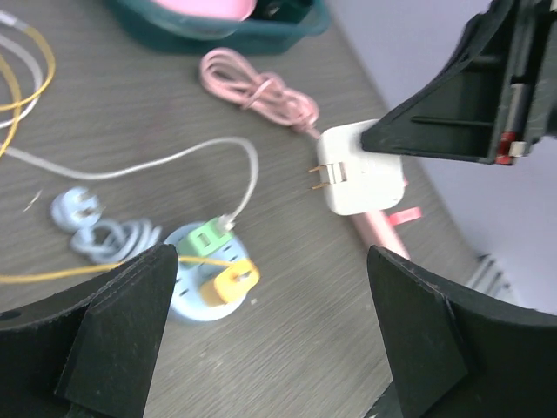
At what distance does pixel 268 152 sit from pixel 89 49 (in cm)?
25.2

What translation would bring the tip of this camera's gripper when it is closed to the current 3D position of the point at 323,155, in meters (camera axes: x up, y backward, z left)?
(0.058, -0.096, -0.035)

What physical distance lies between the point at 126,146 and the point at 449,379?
1.239ft

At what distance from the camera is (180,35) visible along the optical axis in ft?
1.398

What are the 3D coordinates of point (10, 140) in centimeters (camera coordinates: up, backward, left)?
(6.5, -31.1, 24.8)

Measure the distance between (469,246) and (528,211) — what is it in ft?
0.415

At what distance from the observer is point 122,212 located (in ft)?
1.136

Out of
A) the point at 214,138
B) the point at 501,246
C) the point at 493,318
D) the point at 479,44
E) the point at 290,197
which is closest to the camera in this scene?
the point at 493,318

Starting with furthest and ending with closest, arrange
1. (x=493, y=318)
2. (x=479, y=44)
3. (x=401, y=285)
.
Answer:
(x=479, y=44)
(x=401, y=285)
(x=493, y=318)

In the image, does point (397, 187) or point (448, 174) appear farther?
point (448, 174)

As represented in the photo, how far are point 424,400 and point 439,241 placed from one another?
0.621 m

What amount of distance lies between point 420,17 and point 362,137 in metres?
0.612

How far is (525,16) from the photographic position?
0.192m

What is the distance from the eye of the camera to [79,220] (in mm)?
295

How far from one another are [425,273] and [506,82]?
15.9 cm

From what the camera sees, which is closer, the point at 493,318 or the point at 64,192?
the point at 493,318

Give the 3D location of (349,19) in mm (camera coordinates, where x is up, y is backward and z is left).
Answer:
(446, -791, -164)

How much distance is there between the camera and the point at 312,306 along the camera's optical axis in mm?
432

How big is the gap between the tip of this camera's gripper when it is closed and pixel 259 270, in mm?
267

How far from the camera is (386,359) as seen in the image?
1.533 ft

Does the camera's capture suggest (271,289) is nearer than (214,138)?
Yes

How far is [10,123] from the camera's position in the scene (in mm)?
317

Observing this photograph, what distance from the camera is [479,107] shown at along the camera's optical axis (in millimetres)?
215

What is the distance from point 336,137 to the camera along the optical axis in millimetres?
239

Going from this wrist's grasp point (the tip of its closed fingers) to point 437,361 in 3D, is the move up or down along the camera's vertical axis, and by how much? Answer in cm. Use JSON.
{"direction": "down", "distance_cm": 2.0}

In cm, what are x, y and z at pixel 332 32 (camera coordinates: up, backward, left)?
(38.3, -73.0, -11.3)

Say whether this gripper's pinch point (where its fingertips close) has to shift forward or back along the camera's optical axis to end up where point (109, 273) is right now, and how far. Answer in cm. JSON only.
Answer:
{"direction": "back", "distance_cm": 4.5}
